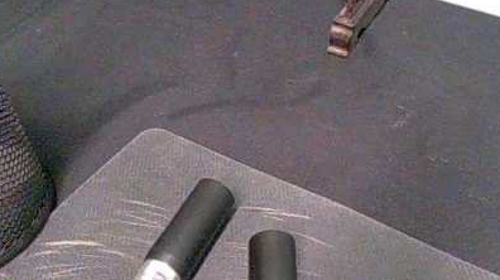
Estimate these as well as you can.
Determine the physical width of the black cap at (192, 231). About 0.7 inches, judging by the image.
